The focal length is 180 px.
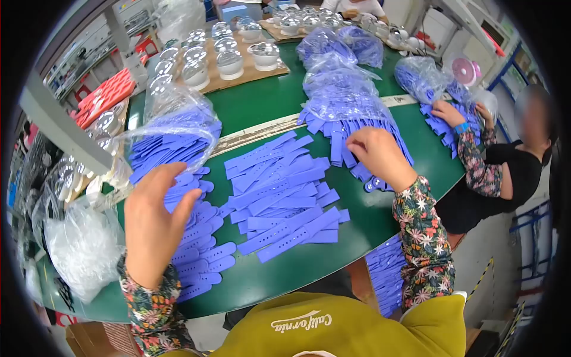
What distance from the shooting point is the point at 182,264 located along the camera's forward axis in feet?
0.884

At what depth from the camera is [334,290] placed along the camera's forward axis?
1.312 feet

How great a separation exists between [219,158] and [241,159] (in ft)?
0.174

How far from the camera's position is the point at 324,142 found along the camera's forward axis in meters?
0.390

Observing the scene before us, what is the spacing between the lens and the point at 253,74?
453 millimetres

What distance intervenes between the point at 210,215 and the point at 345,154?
291mm

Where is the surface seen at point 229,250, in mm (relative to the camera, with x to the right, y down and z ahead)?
(-97, 112, 298)

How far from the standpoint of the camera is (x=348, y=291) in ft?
1.369

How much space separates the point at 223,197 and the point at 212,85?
0.339 meters

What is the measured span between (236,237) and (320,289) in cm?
24.6

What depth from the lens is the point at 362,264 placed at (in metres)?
0.511

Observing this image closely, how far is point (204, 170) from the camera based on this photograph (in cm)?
34.5

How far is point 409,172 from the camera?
226mm

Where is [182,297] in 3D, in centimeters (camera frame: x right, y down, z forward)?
(-19.2, 21.0, 25.8)

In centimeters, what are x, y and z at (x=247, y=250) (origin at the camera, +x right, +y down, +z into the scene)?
(-6.4, 11.0, 29.7)

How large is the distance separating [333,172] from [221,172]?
26.7cm

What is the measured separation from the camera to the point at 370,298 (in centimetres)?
49.4
